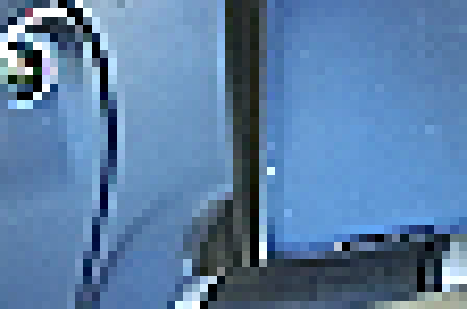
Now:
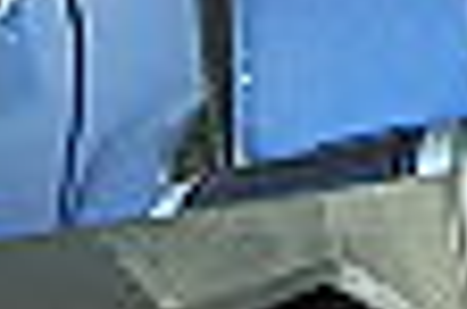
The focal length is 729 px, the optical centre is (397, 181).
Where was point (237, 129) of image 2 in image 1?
[262, 220]
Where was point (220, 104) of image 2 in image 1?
[246, 195]
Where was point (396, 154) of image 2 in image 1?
[421, 263]
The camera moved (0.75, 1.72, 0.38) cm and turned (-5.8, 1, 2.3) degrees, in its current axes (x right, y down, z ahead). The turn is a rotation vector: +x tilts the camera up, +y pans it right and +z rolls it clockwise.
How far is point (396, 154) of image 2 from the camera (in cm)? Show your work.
Same point in image 1: (421, 263)
Lens distortion: small
With the camera's turn undone = (421, 263) rotated by (5.8, -1, -2.3) degrees = (410, 188)
Parallax in y = 188 - 154 = 34 px
Pixels from centre = 188 - 181 = 7 px
Depth = (focal length × move down - pixels from centre × move ahead) / parallax = (729 × 1.72 - 7 × 0.38) / 34 = (1253.88 - 2.66) / 34 = 1251.22 / 34 = 36.8 cm
